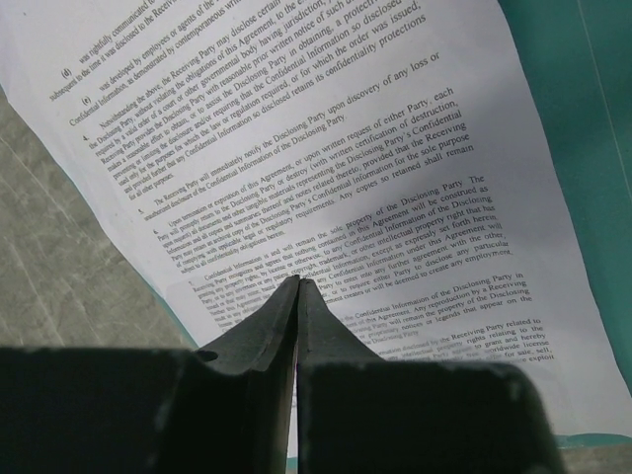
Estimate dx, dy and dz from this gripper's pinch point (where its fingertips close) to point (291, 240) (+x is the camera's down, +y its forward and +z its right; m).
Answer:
(-0.017, 0.034, -0.005)

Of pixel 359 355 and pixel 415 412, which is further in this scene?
pixel 359 355

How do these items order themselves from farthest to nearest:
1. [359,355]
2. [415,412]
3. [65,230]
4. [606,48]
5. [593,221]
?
[65,230] > [593,221] > [606,48] > [359,355] > [415,412]

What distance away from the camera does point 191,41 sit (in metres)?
0.154

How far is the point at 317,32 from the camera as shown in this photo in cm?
14.0

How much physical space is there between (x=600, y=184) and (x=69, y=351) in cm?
16.7

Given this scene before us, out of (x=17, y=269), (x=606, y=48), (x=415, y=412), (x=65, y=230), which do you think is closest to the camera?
(x=415, y=412)

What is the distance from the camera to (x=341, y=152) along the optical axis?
159 mm

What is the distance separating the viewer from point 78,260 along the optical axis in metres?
0.235

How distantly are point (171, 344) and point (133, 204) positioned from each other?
0.097 meters

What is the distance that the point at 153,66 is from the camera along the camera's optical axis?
0.533 feet

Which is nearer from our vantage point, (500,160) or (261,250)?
(500,160)

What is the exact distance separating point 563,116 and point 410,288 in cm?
9.0

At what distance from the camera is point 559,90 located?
0.130 metres

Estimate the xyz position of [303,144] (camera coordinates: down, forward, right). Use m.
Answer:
(-0.040, 0.162, -0.005)

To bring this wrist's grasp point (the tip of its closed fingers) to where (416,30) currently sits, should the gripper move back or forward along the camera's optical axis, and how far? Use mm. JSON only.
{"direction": "back", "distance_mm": 19}

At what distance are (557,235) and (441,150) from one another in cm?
5.5

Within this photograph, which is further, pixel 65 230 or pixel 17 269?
pixel 17 269

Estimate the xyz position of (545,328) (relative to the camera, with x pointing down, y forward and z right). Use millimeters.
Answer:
(39, 168, 101)

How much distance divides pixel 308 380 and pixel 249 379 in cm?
1.5

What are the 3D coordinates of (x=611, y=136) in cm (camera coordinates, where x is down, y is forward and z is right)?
(-3.5, 13.1, 10.2)

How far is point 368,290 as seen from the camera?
0.185m

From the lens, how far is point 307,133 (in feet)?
0.522

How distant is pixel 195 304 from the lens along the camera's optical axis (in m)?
0.222

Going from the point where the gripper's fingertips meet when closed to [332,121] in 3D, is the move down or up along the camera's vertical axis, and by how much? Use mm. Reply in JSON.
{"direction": "up", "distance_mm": 65}

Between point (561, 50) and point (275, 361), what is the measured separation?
13.3 centimetres

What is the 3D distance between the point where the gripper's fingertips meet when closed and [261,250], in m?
0.049
